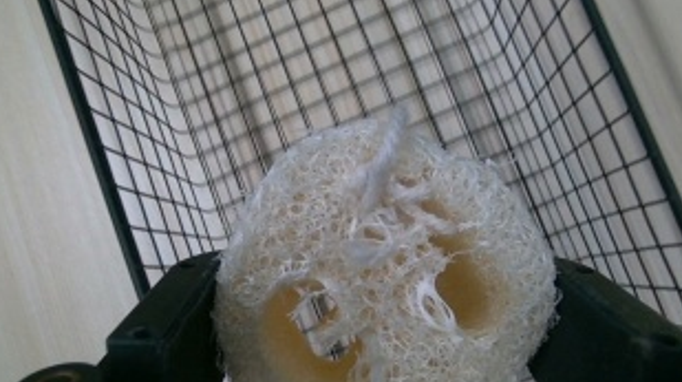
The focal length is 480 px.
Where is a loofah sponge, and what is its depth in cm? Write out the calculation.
Pixel: (385, 308)
Edges: (242, 216), (518, 374)
Span in the image = √((518 − 242)² + (374 − 216)²) = 318 px
Real span ≈ 5.0 cm
Depth = focal length × real span / span in the image = 480 × 5.0 / 318 = 7.5 cm
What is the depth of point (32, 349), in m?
0.230
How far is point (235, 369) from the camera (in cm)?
8.1
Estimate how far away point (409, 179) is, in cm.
7.5
